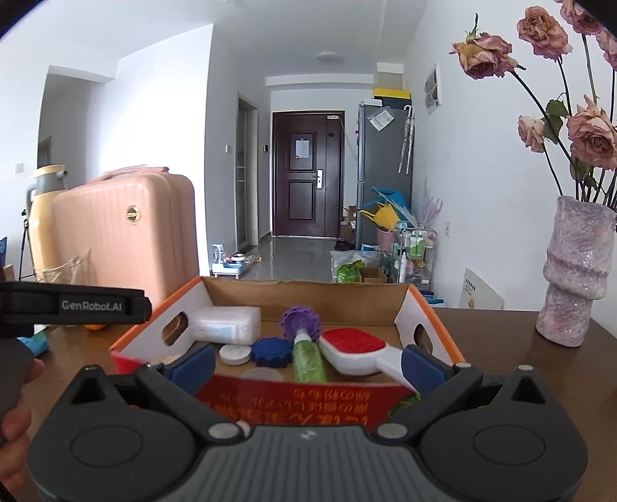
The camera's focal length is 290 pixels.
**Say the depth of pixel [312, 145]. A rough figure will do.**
14 feet.

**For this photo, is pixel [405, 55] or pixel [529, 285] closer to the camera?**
Pixel [529, 285].

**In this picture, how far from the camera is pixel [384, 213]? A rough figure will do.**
8 feet.

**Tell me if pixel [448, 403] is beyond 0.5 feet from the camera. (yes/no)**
No.

